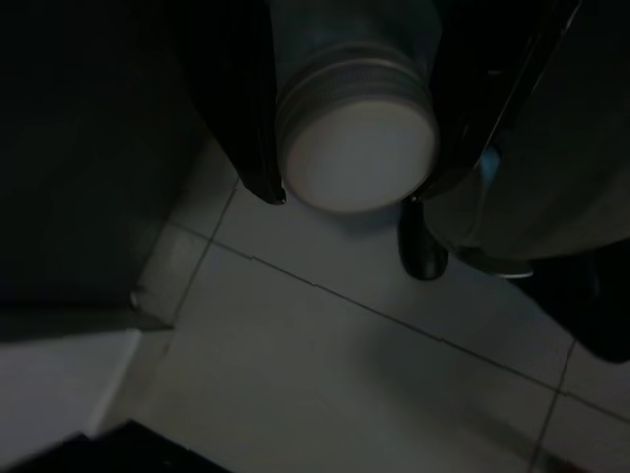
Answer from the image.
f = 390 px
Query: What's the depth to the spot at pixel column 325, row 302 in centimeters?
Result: The camera is 59.9 cm from the spot at pixel column 325, row 302.
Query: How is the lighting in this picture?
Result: Very dim
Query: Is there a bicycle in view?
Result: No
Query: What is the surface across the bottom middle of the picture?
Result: It is a tiled floor with dark lines between the tiles.
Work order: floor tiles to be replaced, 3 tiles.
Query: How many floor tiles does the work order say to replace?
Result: The work order says to replace 3 tiles.
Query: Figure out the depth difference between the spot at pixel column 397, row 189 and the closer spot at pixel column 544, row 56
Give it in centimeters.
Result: That's about 2.5 cm.
